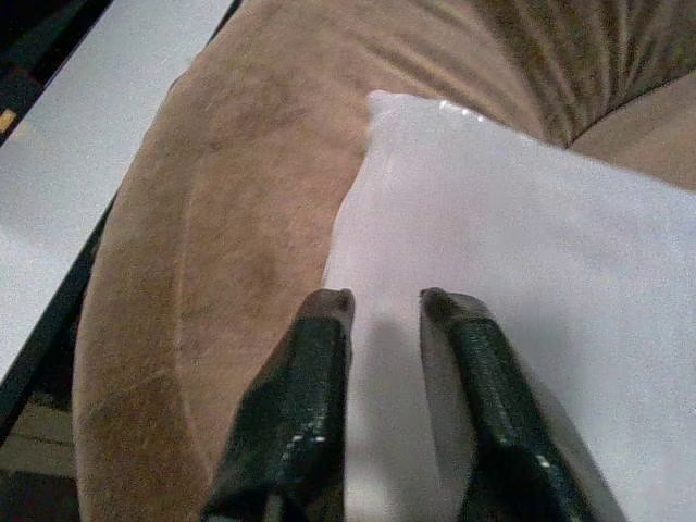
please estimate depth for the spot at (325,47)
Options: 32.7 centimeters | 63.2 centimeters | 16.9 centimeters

32.7 centimeters

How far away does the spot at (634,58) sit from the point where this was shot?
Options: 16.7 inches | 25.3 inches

16.7 inches

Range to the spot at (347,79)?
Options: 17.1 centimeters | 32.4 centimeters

32.4 centimeters

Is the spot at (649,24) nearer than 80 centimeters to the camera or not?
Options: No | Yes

Yes

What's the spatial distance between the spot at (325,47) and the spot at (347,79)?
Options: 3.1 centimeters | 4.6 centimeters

3.1 centimeters

